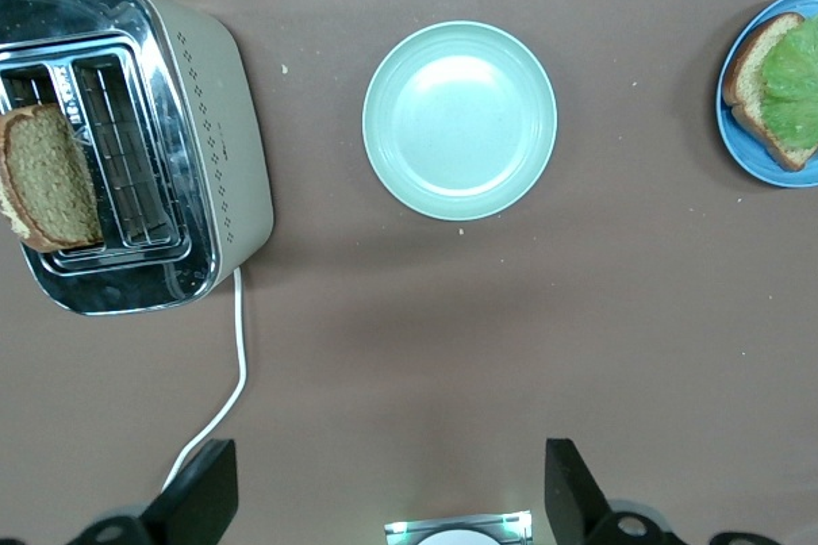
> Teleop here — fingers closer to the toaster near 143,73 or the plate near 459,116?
The toaster.
